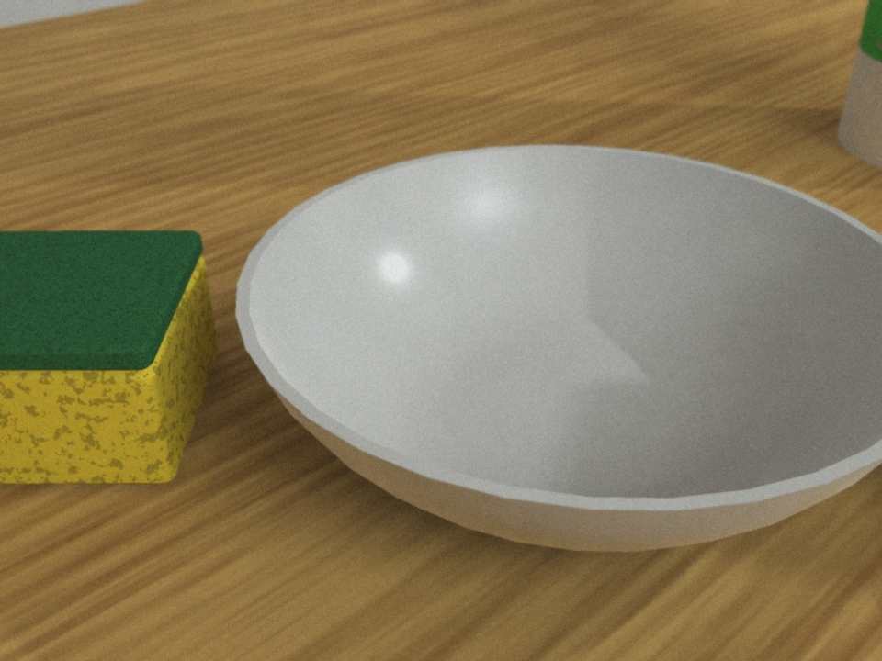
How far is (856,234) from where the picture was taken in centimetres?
24.2

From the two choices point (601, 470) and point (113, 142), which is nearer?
point (601, 470)

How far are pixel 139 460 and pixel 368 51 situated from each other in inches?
14.11

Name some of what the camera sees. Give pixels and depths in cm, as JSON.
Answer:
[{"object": "bowl", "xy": [577, 341], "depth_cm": 27.1}]

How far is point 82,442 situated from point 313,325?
0.062 metres

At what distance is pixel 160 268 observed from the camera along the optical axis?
23.3 centimetres

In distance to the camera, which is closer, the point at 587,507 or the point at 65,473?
the point at 587,507

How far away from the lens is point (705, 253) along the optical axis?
0.275 m

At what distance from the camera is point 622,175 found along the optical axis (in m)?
0.287

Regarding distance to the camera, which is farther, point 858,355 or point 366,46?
point 366,46

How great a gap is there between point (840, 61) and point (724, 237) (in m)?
0.296

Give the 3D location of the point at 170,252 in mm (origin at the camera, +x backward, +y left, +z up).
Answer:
(-240, 69, 20)

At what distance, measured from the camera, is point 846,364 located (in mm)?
228

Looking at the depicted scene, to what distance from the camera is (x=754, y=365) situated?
25.1cm

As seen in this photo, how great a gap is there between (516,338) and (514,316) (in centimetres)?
1.0

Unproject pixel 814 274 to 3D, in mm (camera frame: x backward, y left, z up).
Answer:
(-251, -99, 15)

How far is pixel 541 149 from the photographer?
0.945 feet

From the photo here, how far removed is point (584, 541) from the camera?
6.64 inches
